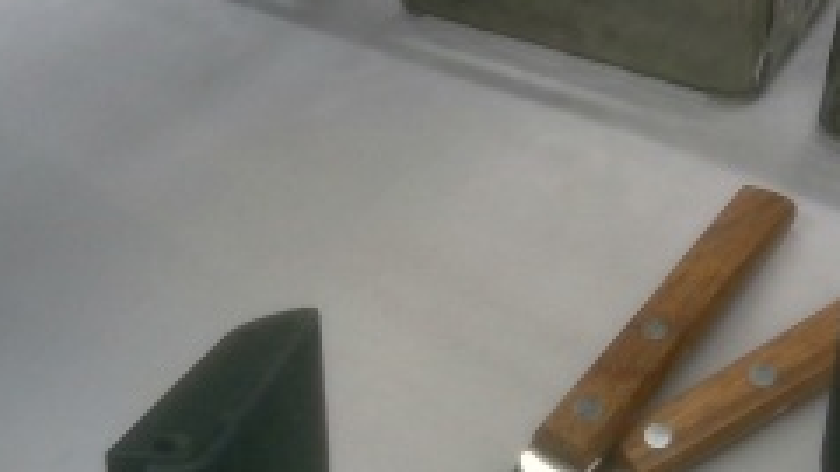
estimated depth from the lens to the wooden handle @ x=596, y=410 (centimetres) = 16
